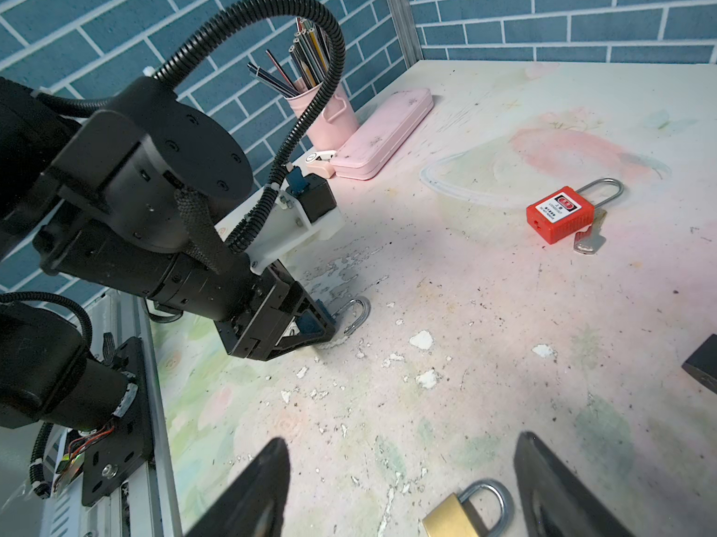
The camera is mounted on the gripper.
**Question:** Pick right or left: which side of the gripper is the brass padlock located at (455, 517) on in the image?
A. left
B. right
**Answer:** B

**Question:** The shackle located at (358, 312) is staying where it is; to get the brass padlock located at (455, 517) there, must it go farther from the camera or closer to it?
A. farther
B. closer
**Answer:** A

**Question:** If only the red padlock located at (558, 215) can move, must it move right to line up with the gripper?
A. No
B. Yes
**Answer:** A

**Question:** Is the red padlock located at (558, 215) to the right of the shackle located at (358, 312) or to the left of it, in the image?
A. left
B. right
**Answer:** B

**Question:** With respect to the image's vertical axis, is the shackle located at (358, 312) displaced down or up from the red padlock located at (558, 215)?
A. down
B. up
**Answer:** A

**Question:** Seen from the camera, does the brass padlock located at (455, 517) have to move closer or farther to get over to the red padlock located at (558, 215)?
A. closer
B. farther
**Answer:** B

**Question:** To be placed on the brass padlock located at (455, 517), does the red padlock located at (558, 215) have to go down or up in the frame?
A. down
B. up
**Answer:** A

